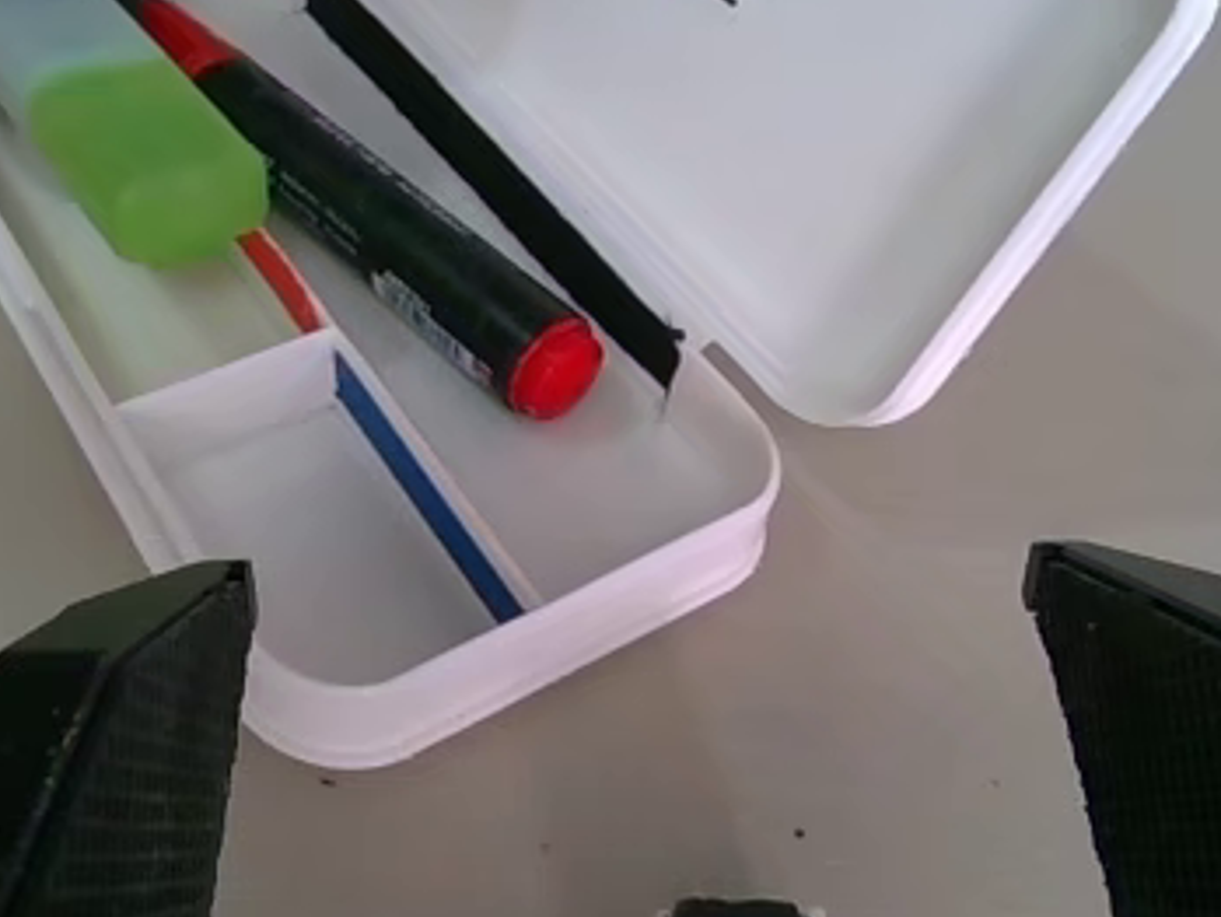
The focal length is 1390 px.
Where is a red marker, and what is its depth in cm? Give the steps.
Position in the image: (474, 306)
Edge pixels: (329, 245), (387, 170)
Apparent size = √((387 - 329)² + (245 - 170)²) = 95 px
Actual size ≈ 1.7 cm
Depth = focal length × actual size / apparent size = 1390 × 1.7 / 95 = 24.9 cm
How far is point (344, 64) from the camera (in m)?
0.29
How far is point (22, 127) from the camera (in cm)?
23.9
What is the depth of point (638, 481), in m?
0.23
